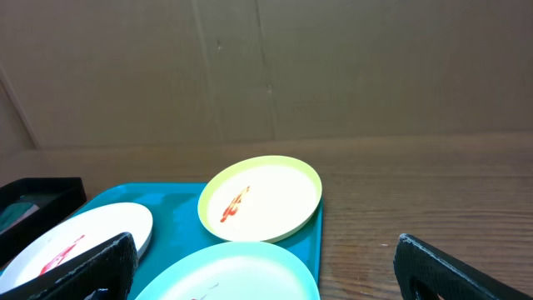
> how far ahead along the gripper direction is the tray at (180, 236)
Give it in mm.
Along where the gripper points, the separation between its tips and the tray at (180, 236) is 229 millimetres.
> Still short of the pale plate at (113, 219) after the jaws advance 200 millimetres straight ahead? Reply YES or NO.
YES
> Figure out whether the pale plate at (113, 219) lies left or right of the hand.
For alignment with the pale plate at (113, 219), the direction of travel is left.
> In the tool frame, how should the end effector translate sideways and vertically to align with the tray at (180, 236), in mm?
In the end effector's frame, pointing the fingers straight at the tray at (180, 236) calls for a shift of 122 millimetres left and 205 millimetres down.
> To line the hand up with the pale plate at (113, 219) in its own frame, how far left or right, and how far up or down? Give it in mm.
In the gripper frame, pointing the fingers straight at the pale plate at (113, 219) calls for a shift of 246 millimetres left and 213 millimetres down.
